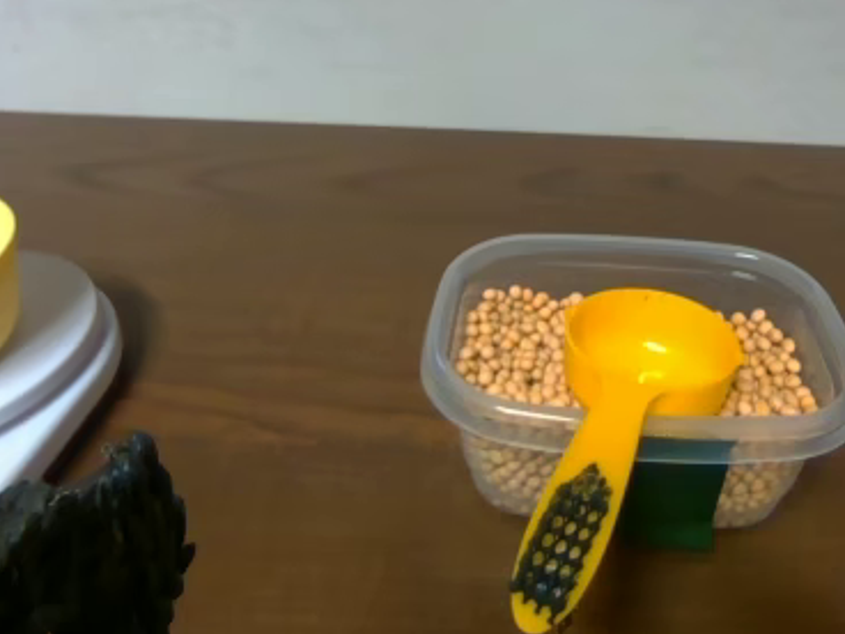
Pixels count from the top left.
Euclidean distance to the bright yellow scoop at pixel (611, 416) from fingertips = 145 mm.
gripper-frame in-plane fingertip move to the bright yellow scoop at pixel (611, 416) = Right: 25 mm; down: 77 mm.
